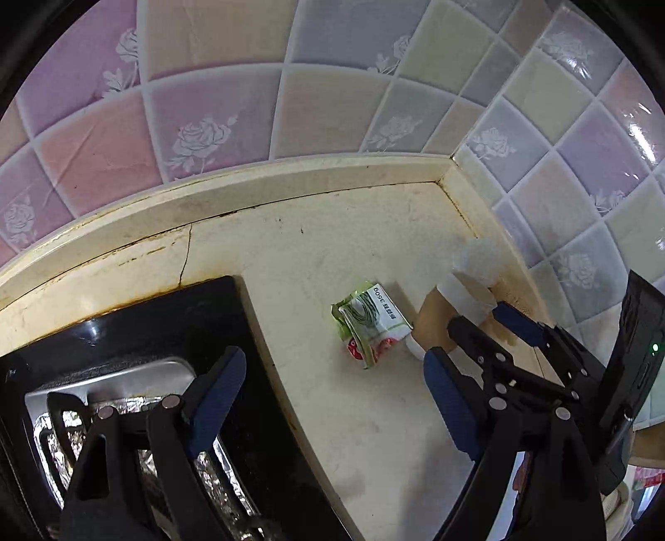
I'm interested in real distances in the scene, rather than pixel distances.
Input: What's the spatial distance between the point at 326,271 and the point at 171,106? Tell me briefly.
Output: Just about 19.4 cm.
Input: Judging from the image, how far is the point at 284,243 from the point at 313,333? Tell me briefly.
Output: Somewhere around 9.0 cm.
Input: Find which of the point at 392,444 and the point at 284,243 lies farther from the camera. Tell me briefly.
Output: Looks like the point at 284,243.
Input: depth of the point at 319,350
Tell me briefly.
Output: Roughly 20.7 cm from the viewpoint.
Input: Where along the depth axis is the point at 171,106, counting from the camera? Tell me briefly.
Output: About 11.8 cm from the camera.
